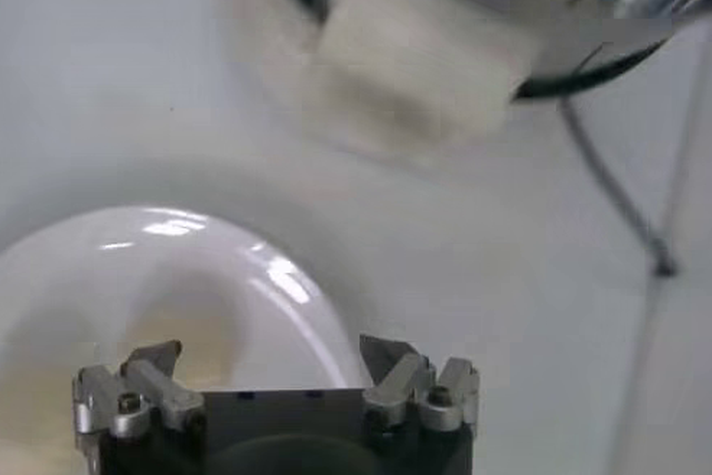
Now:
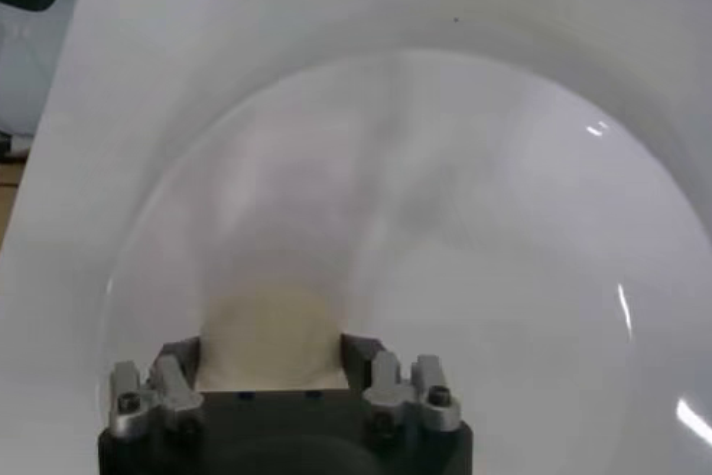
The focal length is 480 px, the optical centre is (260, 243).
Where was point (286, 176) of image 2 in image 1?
[61, 290]
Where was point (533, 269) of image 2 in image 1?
[246, 362]
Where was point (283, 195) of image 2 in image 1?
[59, 304]
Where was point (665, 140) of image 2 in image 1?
[347, 271]
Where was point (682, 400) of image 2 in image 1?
hidden
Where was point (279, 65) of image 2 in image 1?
[68, 206]
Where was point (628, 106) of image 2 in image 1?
[323, 246]
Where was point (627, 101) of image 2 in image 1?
[322, 243]
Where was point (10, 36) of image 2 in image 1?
out of view
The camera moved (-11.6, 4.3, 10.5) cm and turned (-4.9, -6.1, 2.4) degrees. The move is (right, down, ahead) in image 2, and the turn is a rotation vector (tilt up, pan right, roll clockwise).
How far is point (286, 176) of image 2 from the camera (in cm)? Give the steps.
In image 1: (61, 290)
Lens distortion: small
With the camera's turn undone = (61, 290) rotated by (4.9, 6.1, -2.4) degrees = (121, 255)
Shift in x = 121 - 286 = -165 px
Pixels from centre = 121 - 260 = -139 px
Depth = (focal length * move right - pixels from centre * move ahead) / shift = (480 * (-11.6) - (-139) * 10.5) / (-165) = (-5568 - (-1459.5)) / (-165) = -4108.5 / (-165) = 24.9 cm
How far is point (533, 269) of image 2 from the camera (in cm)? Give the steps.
In image 1: (246, 362)
Lens distortion: small
With the camera's turn undone = (246, 362) rotated by (4.9, 6.1, -2.4) degrees = (301, 319)
Shift in x = 301 - 533 = -232 px
Pixels from centre = 301 - 260 = 41 px
Depth = (focal length * move right - pixels from centre * move ahead) / shift = (480 * (-11.6) - 41 * 10.5) / (-232) = (-5568 - 430.5) / (-232) = -5998.5 / (-232) = 25.9 cm
